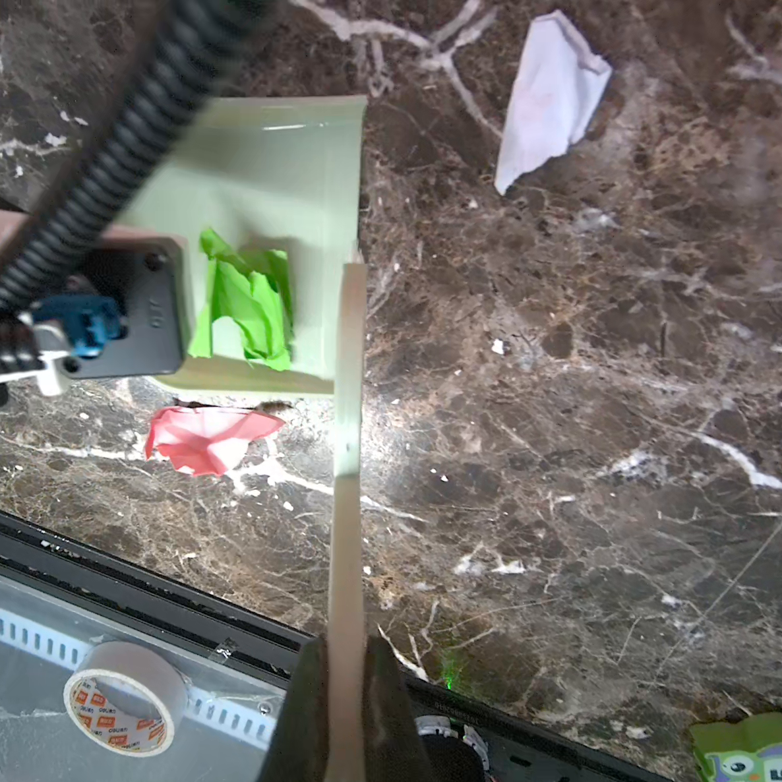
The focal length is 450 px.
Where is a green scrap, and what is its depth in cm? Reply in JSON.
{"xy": [246, 278], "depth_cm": 21.5}
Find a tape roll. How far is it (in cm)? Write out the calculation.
Position in the image: (110, 674)
Edge pixels: (77, 669), (176, 728)
Apparent size = sqrt((176 - 77)**2 + (728 - 669)**2) = 115 px
True size ~ 8.5 cm
Distance from the camera = focal length * true size / apparent size = 450 * 8.5 / 115 = 33.3 cm
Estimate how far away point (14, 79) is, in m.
0.226
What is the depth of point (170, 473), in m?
0.297
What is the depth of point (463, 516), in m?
0.274
